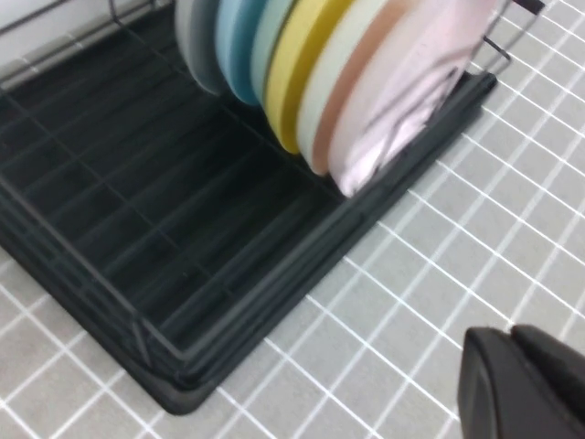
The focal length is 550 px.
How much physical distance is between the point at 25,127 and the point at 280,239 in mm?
222

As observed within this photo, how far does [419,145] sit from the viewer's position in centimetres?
45.8

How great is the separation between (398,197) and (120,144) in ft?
0.77

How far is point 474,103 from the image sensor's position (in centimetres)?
51.2

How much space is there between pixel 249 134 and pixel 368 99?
15.1 centimetres

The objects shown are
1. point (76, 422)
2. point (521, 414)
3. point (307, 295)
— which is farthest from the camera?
point (307, 295)

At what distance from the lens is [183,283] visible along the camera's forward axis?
39.6 centimetres

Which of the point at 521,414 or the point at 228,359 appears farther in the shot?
the point at 228,359

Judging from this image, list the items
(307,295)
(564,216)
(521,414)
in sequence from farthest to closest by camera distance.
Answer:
(564,216) > (307,295) > (521,414)

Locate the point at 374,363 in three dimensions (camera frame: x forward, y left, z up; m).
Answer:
(0.404, -0.062, -0.100)

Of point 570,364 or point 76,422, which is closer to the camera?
point 570,364

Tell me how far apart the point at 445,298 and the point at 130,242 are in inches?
9.71

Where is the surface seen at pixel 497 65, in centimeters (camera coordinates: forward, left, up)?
(58.7, -21.9, 17.0)

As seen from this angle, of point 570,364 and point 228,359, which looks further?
point 228,359

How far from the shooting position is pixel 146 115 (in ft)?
1.53

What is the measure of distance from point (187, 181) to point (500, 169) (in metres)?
0.29

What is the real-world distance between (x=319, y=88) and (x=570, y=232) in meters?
0.28

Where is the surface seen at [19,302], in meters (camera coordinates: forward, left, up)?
(0.391, 0.189, -0.053)

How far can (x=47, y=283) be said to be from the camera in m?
0.39

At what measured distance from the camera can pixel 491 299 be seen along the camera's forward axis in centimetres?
44.4

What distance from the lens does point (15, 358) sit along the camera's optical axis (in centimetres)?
37.2

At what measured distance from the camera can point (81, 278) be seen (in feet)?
1.13

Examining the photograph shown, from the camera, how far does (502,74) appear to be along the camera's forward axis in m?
0.58
